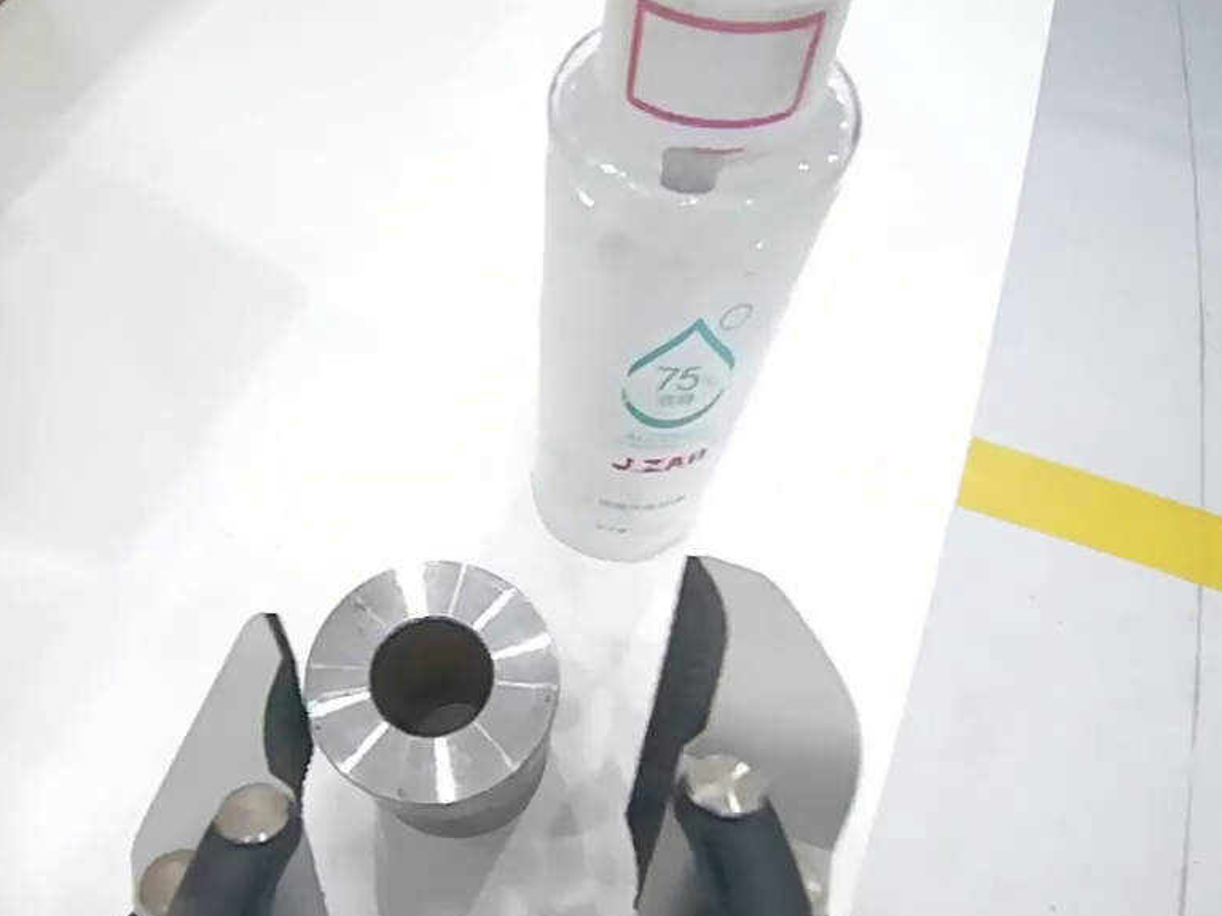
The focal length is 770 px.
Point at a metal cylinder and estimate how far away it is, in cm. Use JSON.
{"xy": [435, 668], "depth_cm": 11.6}
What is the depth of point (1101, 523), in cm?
84.6
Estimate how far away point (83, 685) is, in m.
0.169
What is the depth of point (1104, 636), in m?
0.797
